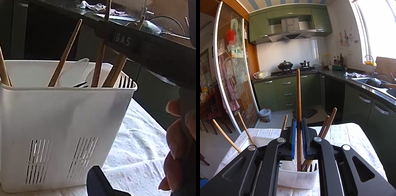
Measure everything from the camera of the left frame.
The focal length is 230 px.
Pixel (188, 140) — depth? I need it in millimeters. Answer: 155
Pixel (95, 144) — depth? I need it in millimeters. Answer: 267
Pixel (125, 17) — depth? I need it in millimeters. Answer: 1264
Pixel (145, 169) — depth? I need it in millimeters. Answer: 371
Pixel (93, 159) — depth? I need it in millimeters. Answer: 283
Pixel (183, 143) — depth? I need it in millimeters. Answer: 158
